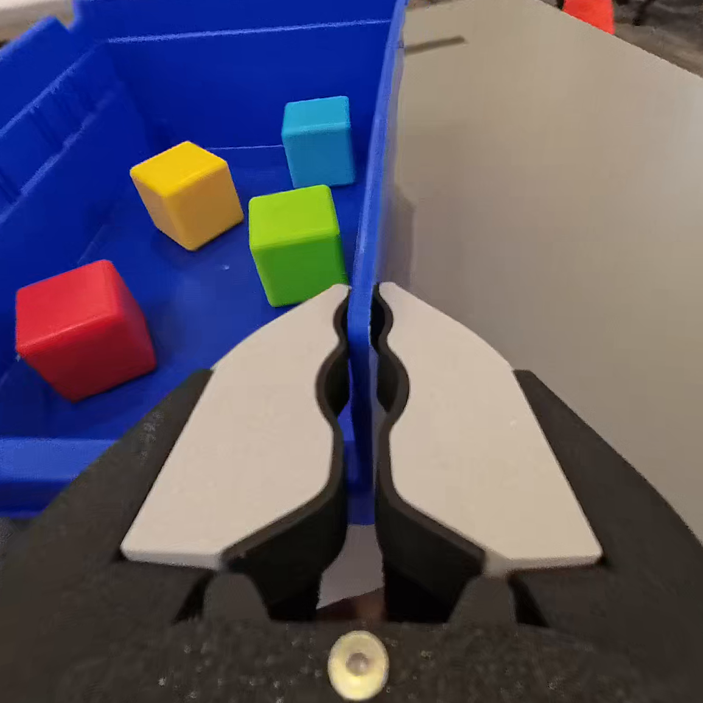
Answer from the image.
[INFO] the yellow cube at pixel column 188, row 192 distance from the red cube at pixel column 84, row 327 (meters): 0.10
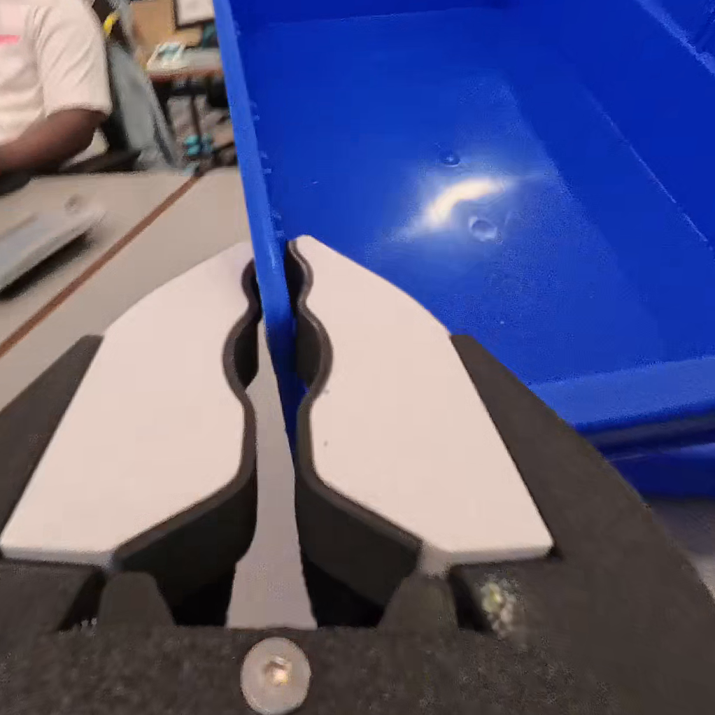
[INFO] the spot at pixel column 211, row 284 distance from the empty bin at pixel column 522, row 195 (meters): 0.19
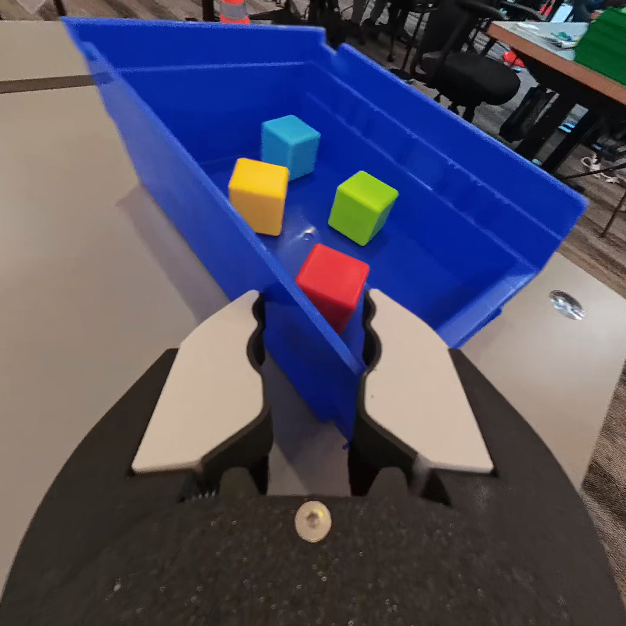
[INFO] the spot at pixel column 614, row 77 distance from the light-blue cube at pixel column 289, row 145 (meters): 1.33
